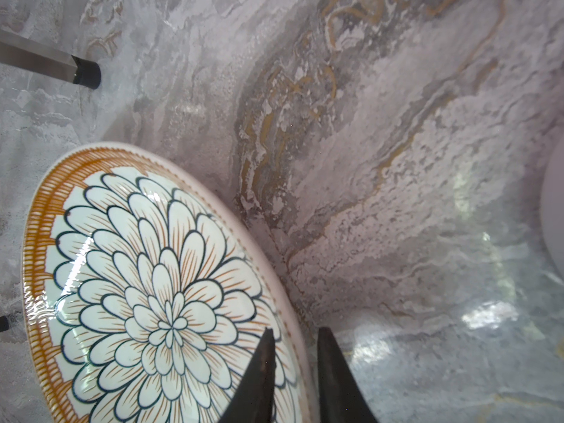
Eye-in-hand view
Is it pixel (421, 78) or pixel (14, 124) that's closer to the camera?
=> Pixel (421, 78)
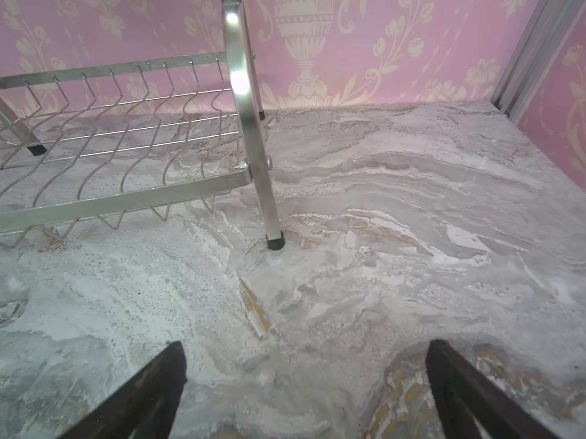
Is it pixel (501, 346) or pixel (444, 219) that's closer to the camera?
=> Pixel (501, 346)
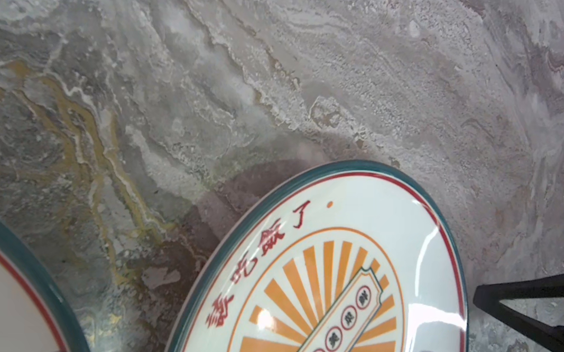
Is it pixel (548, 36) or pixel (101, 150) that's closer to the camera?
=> Pixel (101, 150)
